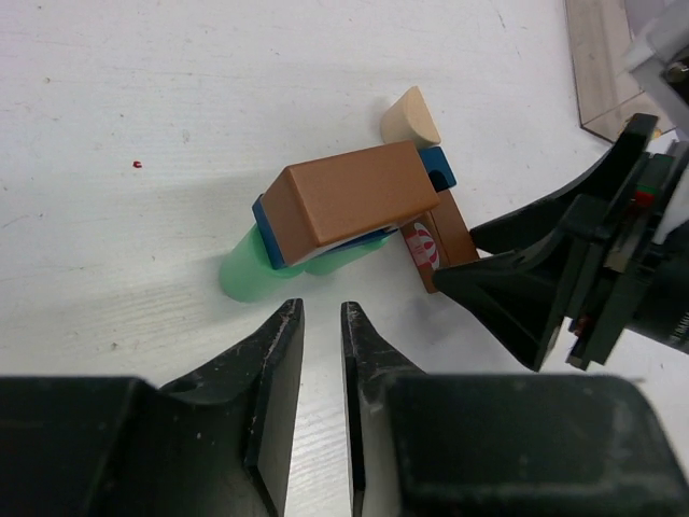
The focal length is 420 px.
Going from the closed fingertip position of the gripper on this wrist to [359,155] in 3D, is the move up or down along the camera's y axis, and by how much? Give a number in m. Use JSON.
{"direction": "up", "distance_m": 0.056}

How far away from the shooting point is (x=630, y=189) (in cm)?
16.2

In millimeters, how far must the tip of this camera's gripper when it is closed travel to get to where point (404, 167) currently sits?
64

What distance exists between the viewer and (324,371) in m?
0.240

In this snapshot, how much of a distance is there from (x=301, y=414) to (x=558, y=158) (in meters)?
0.339

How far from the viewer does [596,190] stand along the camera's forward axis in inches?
8.27

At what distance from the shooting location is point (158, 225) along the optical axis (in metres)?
0.219

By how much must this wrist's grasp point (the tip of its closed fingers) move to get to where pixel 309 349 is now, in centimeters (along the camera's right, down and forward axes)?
(-1.0, 3.2, 9.0)

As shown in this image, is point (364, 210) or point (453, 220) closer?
point (364, 210)

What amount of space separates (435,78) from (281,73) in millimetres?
140

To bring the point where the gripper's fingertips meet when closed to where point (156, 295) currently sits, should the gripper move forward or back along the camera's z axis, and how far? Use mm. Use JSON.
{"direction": "forward", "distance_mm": 61}

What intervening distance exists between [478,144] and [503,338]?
0.604 ft

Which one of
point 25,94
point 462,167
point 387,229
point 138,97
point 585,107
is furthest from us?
point 585,107

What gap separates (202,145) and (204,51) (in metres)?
0.065

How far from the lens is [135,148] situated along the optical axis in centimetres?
22.3

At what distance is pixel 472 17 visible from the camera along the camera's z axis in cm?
39.4

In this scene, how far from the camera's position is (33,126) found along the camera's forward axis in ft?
0.669

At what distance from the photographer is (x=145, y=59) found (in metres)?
0.238

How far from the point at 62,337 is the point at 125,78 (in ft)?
0.465

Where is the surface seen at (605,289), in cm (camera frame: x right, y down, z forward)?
(11.2, 1.1, 17.4)

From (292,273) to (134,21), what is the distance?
0.184 m

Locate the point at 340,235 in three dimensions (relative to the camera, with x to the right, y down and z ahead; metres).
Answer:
(0.001, -0.009, 0.143)

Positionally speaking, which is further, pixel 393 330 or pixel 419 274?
pixel 419 274

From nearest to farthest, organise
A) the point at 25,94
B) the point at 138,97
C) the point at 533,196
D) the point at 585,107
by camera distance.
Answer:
the point at 25,94
the point at 138,97
the point at 533,196
the point at 585,107

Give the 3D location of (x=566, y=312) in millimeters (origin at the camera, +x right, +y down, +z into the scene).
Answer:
(100, 22, 182)

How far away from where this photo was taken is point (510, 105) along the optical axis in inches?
15.23

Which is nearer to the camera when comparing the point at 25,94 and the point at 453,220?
the point at 25,94
